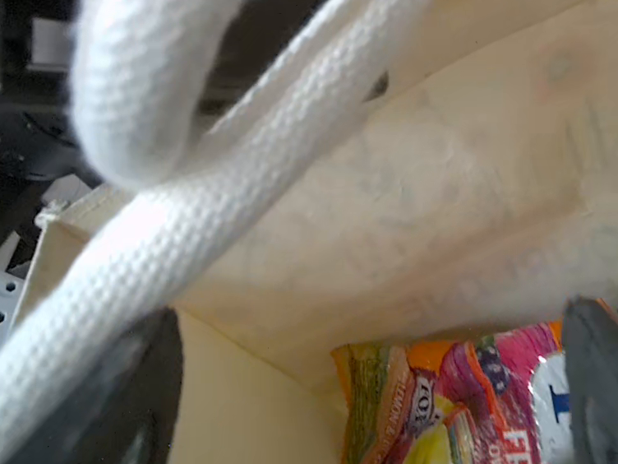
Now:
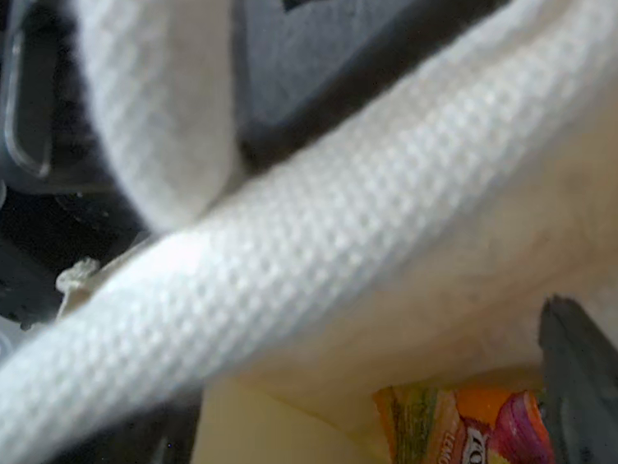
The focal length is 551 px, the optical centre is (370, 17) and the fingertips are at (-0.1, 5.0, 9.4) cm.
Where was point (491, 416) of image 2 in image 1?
[436, 364]
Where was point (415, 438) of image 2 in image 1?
[370, 390]
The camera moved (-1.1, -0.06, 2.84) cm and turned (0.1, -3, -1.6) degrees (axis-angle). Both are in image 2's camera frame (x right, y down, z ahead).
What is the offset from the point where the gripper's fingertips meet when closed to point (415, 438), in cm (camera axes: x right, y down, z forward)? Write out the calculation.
Same point in image 1: (370, 390)
Lens distortion: small
Without the rotation = (370, 390) rotated by (-0.1, 3, 1.6) degrees = (388, 392)
Shift in y = 392 - 438 = -46 px
Pixels from centre = 392 - 17 = 375 px
Depth = (focal length * move down - pixels from centre * move ahead) / shift = (551 * (-0.06) - 375 * 2.84) / (-46) = (-33.06 - 1065) / (-46) = -1098.06 / (-46) = 23.9 cm
Right of the camera: about 1.9 cm
Down from the camera: about 17.1 cm
Offset = (right, down, depth) - fingertips = (1.9, 17.1, 23.9) - (-0.1, 5.0, 9.4) = (2.0, 12.1, 14.5) cm
Between the fingers? no
